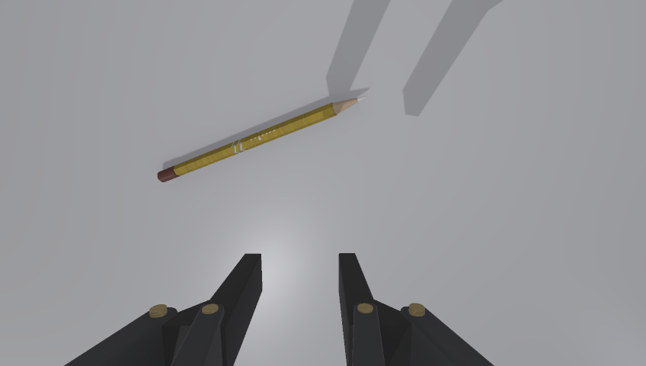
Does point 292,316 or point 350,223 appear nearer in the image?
point 350,223

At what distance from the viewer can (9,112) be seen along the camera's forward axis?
0.21 meters

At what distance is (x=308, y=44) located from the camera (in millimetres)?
165

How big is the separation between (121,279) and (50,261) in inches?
2.47

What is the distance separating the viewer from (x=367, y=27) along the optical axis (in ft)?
0.52

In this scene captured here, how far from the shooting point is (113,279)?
25.8 cm

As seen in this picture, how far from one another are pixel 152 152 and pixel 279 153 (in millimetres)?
86

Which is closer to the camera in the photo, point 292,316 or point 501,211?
point 501,211

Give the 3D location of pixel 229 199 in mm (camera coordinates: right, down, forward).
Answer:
(-64, 11, 211)

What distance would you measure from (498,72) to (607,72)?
5.1 centimetres

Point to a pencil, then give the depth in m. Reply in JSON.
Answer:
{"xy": [257, 139], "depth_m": 0.183}

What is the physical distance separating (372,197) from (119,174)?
0.570 feet

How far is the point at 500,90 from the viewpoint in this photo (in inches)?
6.37

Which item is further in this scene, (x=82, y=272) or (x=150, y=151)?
(x=82, y=272)

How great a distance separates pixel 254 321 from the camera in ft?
0.84

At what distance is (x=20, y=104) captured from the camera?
202 millimetres

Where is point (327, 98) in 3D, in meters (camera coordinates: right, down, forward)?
(0.002, -0.048, 0.175)

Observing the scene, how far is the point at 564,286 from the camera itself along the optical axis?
0.20 m
